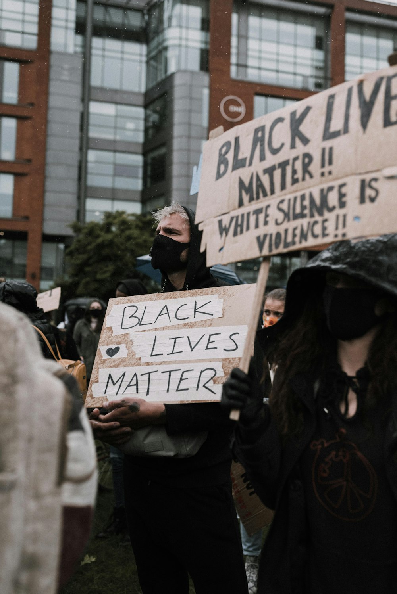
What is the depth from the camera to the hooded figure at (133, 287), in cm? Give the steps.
Edge pixels: (115, 292), (146, 289)
Real size across the view ≈ 29.6 cm
Apparent size = √((146 - 115)² + (292 - 289)²) = 31 px
Focal length ≈ 570 px
Distance from the camera = focal length · real size / apparent size = 570 · 29.6 / 31 = 544.3 cm
